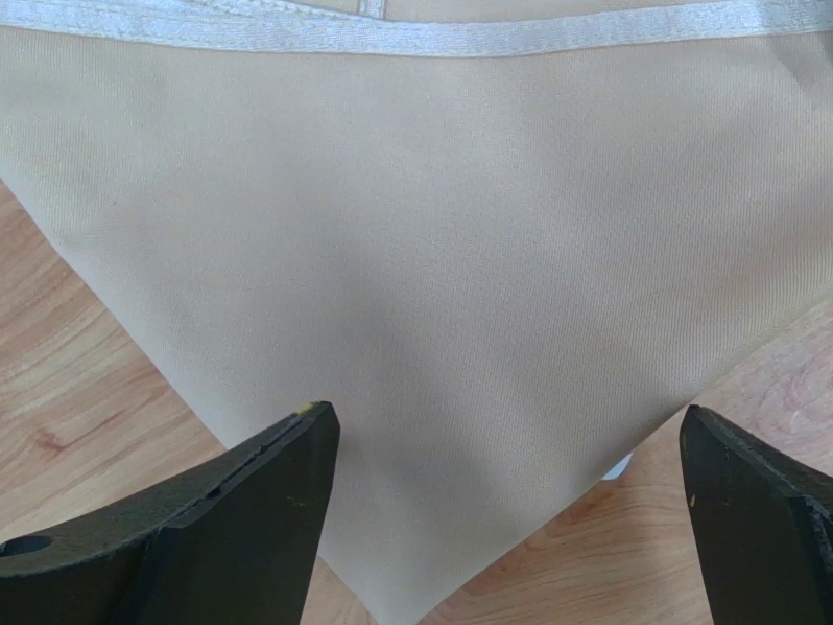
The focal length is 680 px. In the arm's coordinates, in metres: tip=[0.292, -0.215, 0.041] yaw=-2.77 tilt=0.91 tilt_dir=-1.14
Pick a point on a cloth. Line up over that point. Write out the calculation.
Cloth: pixel (462, 214)
Where the gripper would land: (514, 418)
Error right in the picture ≈ -0.013 m
Error up in the picture ≈ 0.051 m
Picture right, in the arm's axes = (cos(yaw), sin(yaw)) = (cos(-2.77), sin(-2.77)) = (-0.932, -0.363)
Picture up, in the arm's axes = (-sin(yaw), cos(yaw)) = (0.363, -0.932)
Move = error right × picture right + error up × picture up = -0.013 × (-0.932, -0.363) + 0.051 × (0.363, -0.932) = (0.031, -0.043) m
New position = tip + move = (0.292, -0.215) + (0.031, -0.043) = (0.323, -0.258) m
Length of the move = √(0.031² + (-0.043)²) = 0.053 m
Lined up before moving (within 0.02 m)? 0.053 ≥ 0.02, so no
